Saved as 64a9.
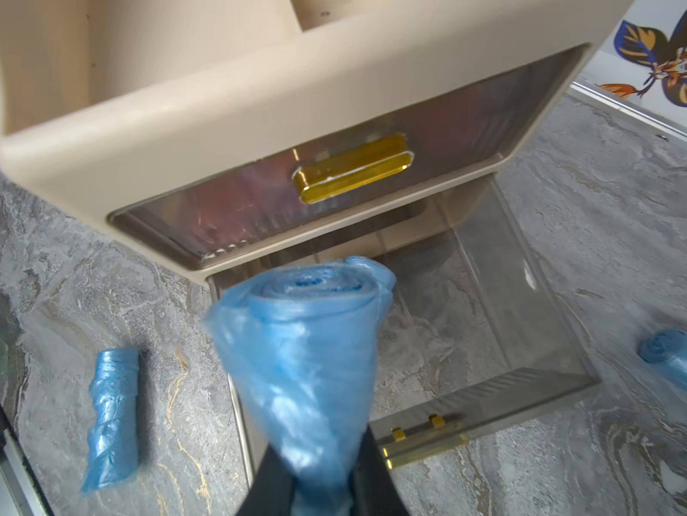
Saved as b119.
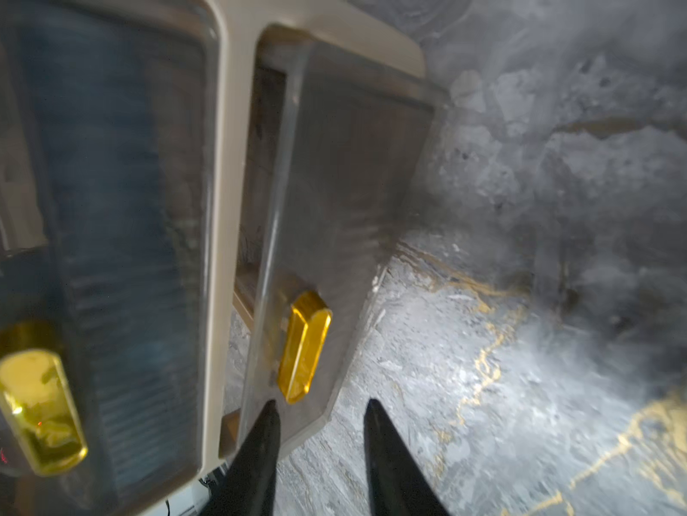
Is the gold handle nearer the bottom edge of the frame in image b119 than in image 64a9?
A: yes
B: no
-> A
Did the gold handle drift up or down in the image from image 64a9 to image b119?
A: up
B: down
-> B
